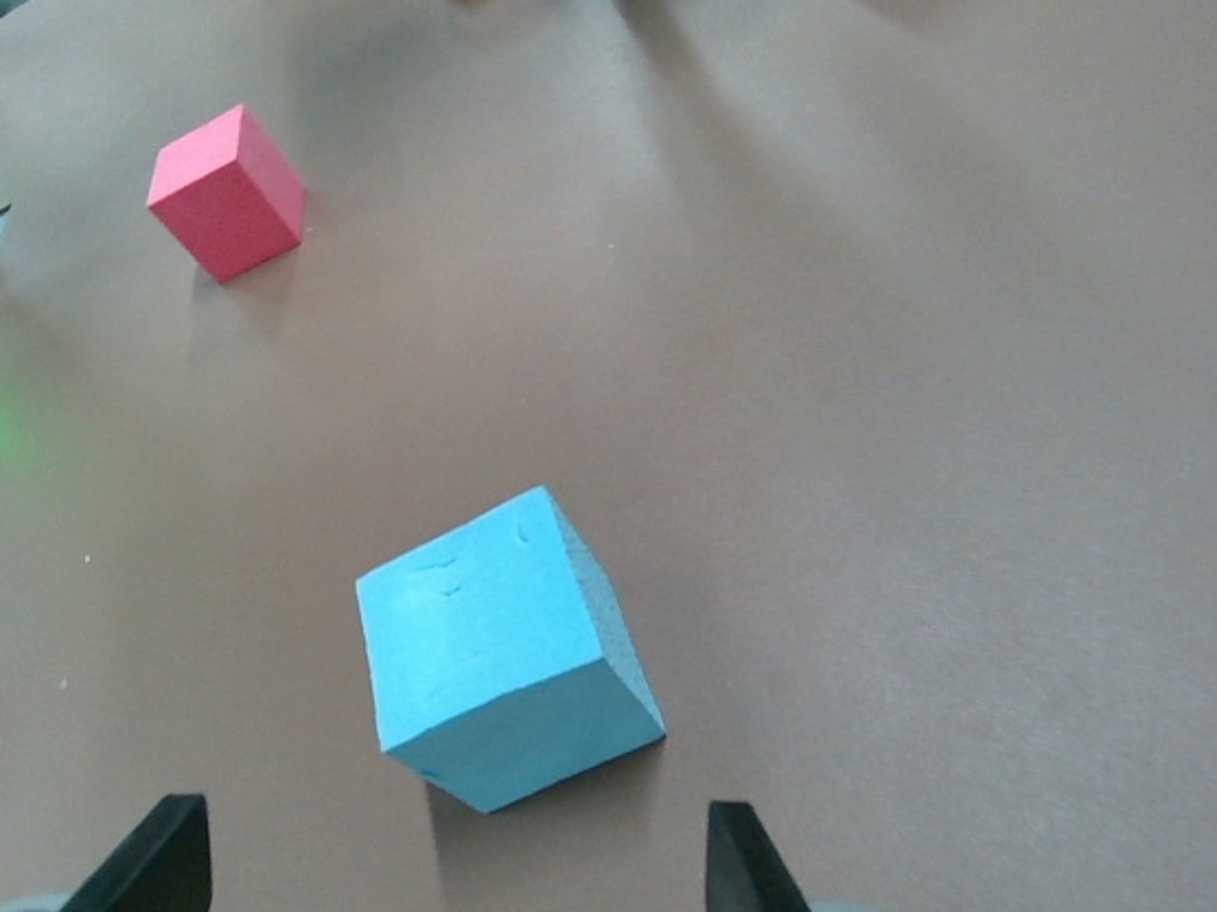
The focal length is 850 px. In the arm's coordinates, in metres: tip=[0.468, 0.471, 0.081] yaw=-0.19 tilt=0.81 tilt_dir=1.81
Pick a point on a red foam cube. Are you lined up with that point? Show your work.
Red foam cube: at (226, 191)
Going straight down, the gripper lands at: (609, 893)
Error right in the picture ≈ -0.172 m
Error up in the picture ≈ 0.356 m
Picture right, in the arm's axes = (cos(yaw), sin(yaw)) = (cos(-0.19), sin(-0.19)) = (0.982, -0.189)
Picture up, in the arm's axes = (-sin(yaw), cos(yaw)) = (0.189, 0.982)
Move = error right × picture right + error up × picture up = -0.172 × (0.982, -0.189) + 0.356 × (0.189, 0.982) = (-0.102, 0.382) m
New position = tip + move = (0.468, 0.471) + (-0.102, 0.382) = (0.366, 0.853) m
Length of the move = √((-0.102)² + 0.382²) = 0.395 m
Lined up (within 0.02 m)? 0.395 ≥ 0.02, so no
